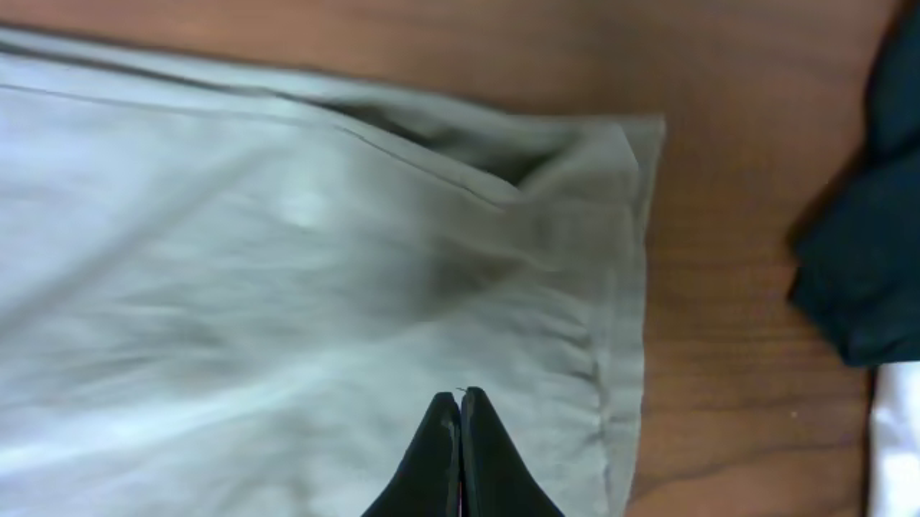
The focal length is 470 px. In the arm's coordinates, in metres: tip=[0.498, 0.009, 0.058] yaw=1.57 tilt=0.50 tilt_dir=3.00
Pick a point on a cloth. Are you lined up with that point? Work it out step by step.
Cloth: pixel (311, 249)
Going straight down, the gripper lands at: (441, 372)
Gap right in the image ≈ -0.045 m
Gap up in the image ≈ 0.042 m
Image right, in the arm's axes = (cos(yaw), sin(yaw)) = (cos(1.57), sin(1.57)) = (0.001, 1.000)
Image up, in the arm's axes = (-sin(yaw), cos(yaw)) = (-1.000, 0.001)
Move = gap right · image right + gap up · image up = -0.045 · (0.001, 1.000) + 0.042 · (-1.000, 0.001) = (-0.042, -0.045) m
Target = tip + move = (0.498, 0.009) + (-0.042, -0.045) = (0.456, -0.036) m
Length of the move = √((-0.042)² + (-0.045)²) = 0.062 m
Lined up (within 0.02 m)? 0.062 ≥ 0.02, so no
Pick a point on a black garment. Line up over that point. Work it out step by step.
Black garment: pixel (857, 252)
Going straight down, the gripper lands at: (441, 372)
Gap right in the image ≈ 0.143 m
Gap up in the image ≈ 0.042 m
Image right, in the arm's axes = (cos(yaw), sin(yaw)) = (cos(1.57), sin(1.57)) = (0.001, 1.000)
Image up, in the arm's axes = (-sin(yaw), cos(yaw)) = (-1.000, 0.001)
Move = gap right · image right + gap up · image up = 0.143 · (0.001, 1.000) + 0.042 · (-1.000, 0.001) = (-0.042, 0.143) m
Target = tip + move = (0.498, 0.009) + (-0.042, 0.143) = (0.456, 0.152) m
Length of the move = √((-0.042)² + 0.143²) = 0.149 m
Lined up to begin with (within 0.02 m)? 0.149 ≥ 0.02, so no
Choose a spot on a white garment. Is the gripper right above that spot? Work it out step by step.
White garment: pixel (896, 407)
Going straight down, the gripper lands at: (441, 372)
Gap right in the image ≈ 0.158 m
Gap up in the image ≈ -0.012 m
Image right, in the arm's axes = (cos(yaw), sin(yaw)) = (cos(1.57), sin(1.57)) = (0.001, 1.000)
Image up, in the arm's axes = (-sin(yaw), cos(yaw)) = (-1.000, 0.001)
Move = gap right · image right + gap up · image up = 0.158 · (0.001, 1.000) + (-0.012) · (-1.000, 0.001) = (0.012, 0.158) m
Target = tip + move = (0.498, 0.009) + (0.012, 0.158) = (0.510, 0.167) m
Length of the move = √(0.012² + 0.158²) = 0.158 m
Lined up (within 0.02 m)? 0.158 ≥ 0.02, so no
